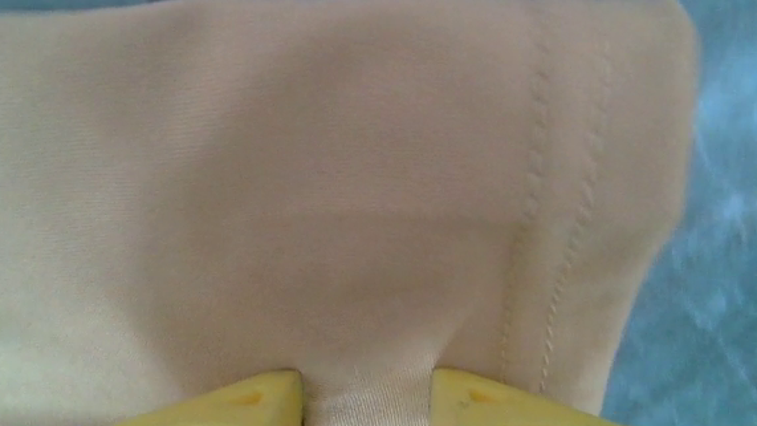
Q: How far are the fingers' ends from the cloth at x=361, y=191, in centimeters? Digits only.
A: 4.0
